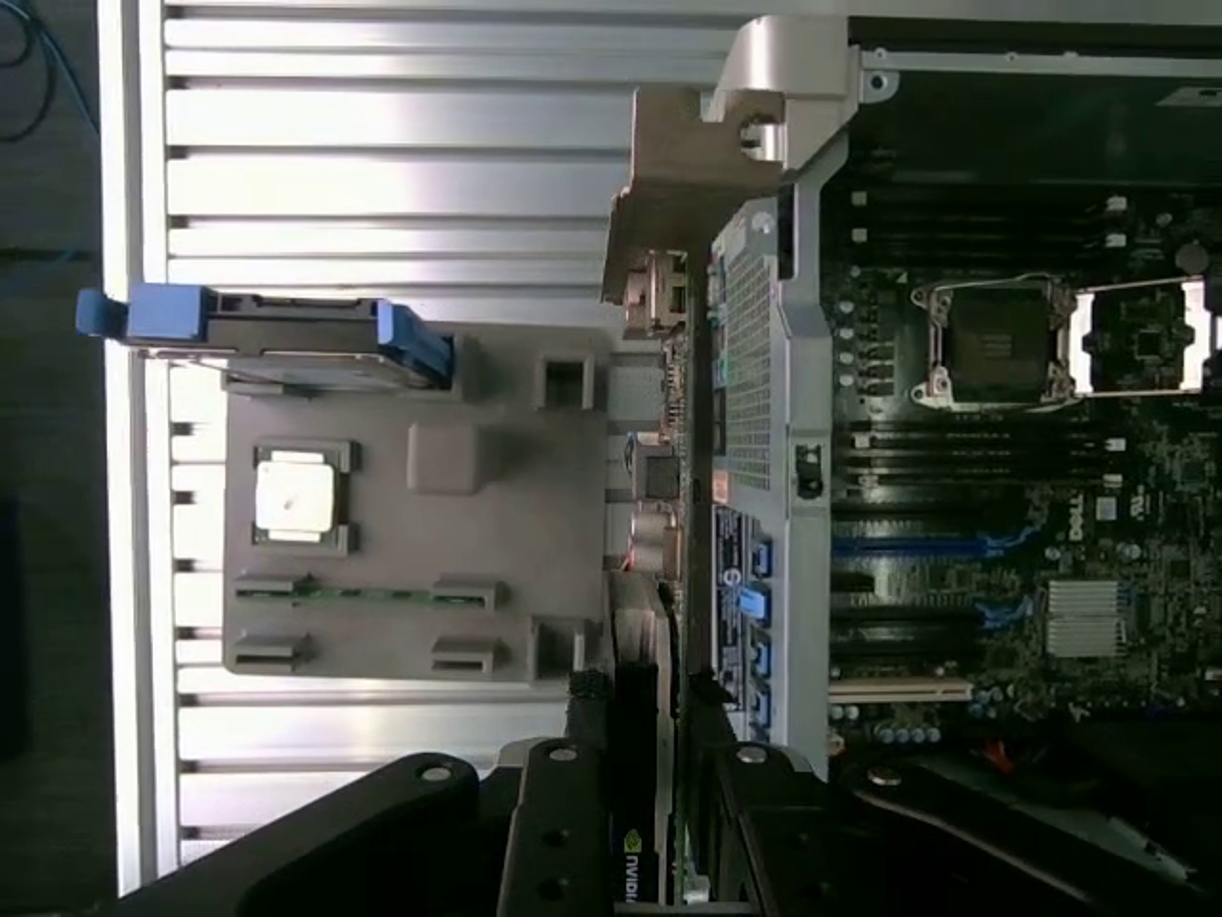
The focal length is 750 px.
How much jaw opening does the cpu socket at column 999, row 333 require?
8.1cm

